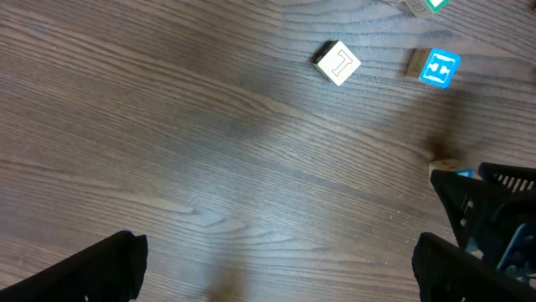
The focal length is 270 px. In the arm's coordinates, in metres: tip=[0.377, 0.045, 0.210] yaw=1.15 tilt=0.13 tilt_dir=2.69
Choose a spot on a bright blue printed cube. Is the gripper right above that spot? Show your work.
Bright blue printed cube: pixel (434, 63)
Going straight down, the gripper lands at: (267, 119)
Gap right in the image ≈ 0.155 m
Gap up in the image ≈ 0.063 m
Image right, in the arm's axes = (cos(yaw), sin(yaw)) = (cos(1.15), sin(1.15)) = (0.408, 0.913)
Image up, in the arm's axes = (-sin(yaw), cos(yaw)) = (-0.913, 0.408)
Move = gap right × image right + gap up × image up = 0.155 × (0.408, 0.913) + 0.063 × (-0.913, 0.408) = (0.006, 0.167) m
Target = tip + move = (0.377, 0.045) + (0.006, 0.167) = (0.383, 0.212) m
Distance to move = √(0.006² + 0.167²) = 0.167 m
Lined up (within 0.02 m)? 0.167 ≥ 0.02, so no
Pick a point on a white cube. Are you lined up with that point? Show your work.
White cube: pixel (337, 63)
Going straight down, the gripper lands at: (267, 119)
Gap right in the image ≈ 0.065 m
Gap up in the image ≈ 0.061 m
Image right, in the arm's axes = (cos(yaw), sin(yaw)) = (cos(1.15), sin(1.15)) = (0.408, 0.913)
Image up, in the arm's axes = (-sin(yaw), cos(yaw)) = (-0.913, 0.408)
Move = gap right × image right + gap up × image up = 0.065 × (0.408, 0.913) + 0.061 × (-0.913, 0.408) = (-0.029, 0.084) m
Target = tip + move = (0.377, 0.045) + (-0.029, 0.084) = (0.348, 0.129) m
Distance to move = √((-0.029)² + 0.084²) = 0.089 m
Lined up (within 0.02 m)? 0.089 ≥ 0.02, so no
